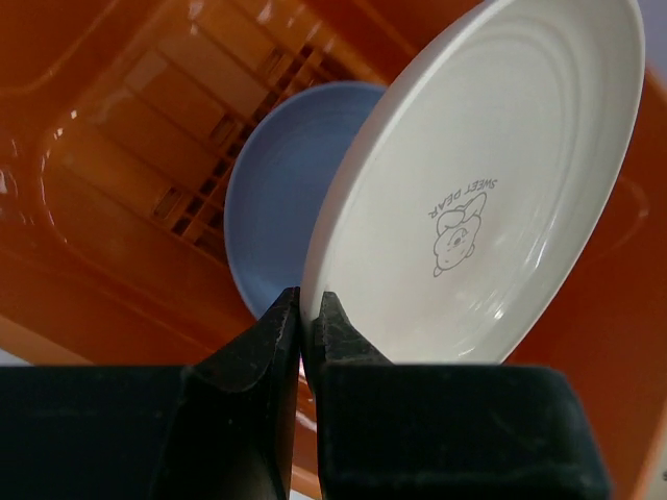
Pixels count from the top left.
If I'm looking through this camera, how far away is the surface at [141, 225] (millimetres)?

263

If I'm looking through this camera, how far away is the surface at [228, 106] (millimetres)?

283

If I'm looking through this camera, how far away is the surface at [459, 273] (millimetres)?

211

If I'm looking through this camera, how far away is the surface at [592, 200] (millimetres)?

219

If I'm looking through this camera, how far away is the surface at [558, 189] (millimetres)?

219

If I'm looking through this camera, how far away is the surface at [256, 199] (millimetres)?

243

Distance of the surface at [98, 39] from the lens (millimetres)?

236

